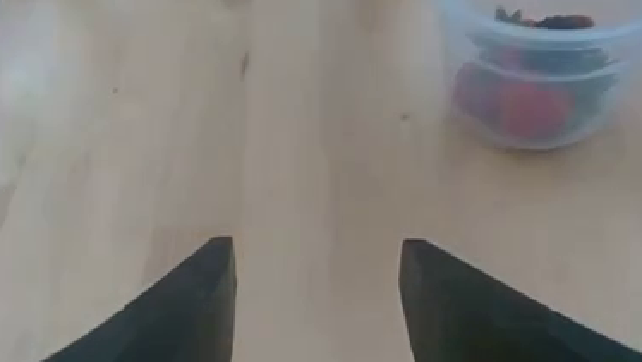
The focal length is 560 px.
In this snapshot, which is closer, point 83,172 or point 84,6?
point 83,172

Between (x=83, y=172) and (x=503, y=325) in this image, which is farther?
(x=83, y=172)

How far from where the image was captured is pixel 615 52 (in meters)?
0.232

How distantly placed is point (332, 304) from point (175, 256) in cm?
8.4

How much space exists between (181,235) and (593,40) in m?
0.207

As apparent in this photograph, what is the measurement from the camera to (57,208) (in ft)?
1.006

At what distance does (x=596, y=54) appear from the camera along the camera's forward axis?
233mm

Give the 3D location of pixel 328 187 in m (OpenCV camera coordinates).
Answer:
(0.003, 0.003, 0.290)

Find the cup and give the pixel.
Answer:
[567,18]

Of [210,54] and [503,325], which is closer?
[503,325]

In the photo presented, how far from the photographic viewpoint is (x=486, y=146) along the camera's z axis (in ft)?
0.964

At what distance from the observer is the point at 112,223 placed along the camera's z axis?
0.294 meters

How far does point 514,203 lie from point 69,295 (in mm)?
223

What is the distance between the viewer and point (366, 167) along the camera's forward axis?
296mm

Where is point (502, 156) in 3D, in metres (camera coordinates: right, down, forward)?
(0.091, -0.012, 0.288)

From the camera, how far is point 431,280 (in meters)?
0.094

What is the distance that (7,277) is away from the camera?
0.920 ft

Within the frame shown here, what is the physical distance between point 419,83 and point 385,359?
0.544 feet
